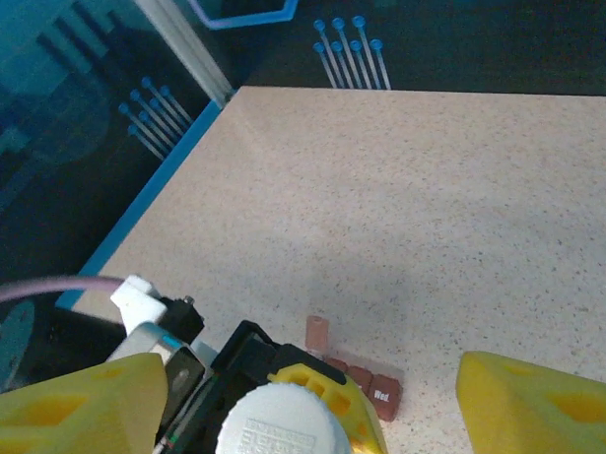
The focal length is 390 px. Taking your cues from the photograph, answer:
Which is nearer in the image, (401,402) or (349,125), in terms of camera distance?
(401,402)

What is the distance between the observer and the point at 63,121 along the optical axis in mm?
680

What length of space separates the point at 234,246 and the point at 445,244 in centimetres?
31.4

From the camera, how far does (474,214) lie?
18.18 inches

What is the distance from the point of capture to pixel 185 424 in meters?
0.20

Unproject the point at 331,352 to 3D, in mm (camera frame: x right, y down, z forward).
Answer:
(33, 144, 444)

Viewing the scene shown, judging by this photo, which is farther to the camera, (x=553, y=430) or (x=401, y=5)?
(x=401, y=5)

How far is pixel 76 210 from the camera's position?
0.73 m

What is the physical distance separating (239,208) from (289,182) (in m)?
0.09

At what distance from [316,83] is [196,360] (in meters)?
0.66

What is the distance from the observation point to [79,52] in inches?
26.59

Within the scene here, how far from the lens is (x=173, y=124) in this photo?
2.790ft

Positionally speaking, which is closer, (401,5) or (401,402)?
(401,402)

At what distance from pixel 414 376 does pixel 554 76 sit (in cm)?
41.5

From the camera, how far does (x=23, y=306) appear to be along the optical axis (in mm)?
224

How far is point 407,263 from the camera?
1.523ft

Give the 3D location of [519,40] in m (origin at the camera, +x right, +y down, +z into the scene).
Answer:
(0.269, -0.231, 0.472)

